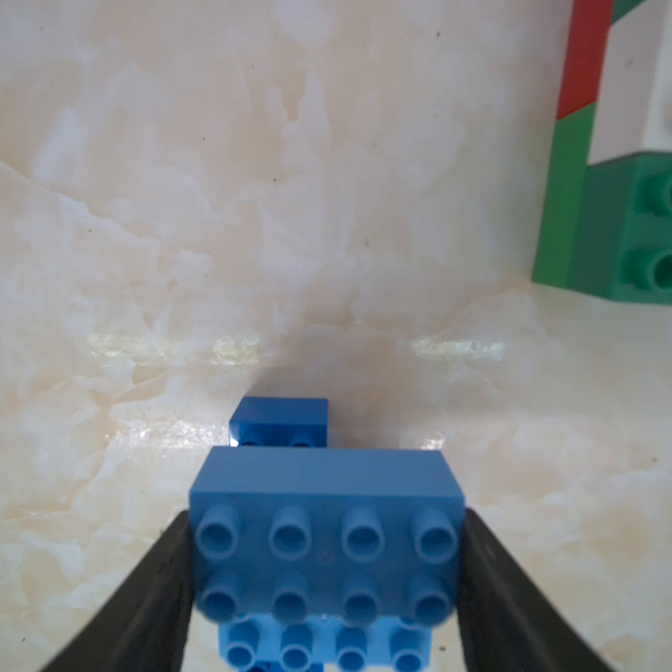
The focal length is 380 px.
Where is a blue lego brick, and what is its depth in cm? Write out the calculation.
Position in the image: (327, 533)
Endpoints: (193, 533), (459, 540)
Span in the image = sqrt((459 - 193)^2 + (540 - 533)^2) = 266 px
Real span ≈ 5.7 cm
Distance = focal length * real span / span in the image = 380 * 5.7 / 266 = 8.1 cm
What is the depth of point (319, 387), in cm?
13.7
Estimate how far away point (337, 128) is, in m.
0.12
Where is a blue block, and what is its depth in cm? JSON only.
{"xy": [391, 645], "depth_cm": 9.3}
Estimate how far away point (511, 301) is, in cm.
13.0
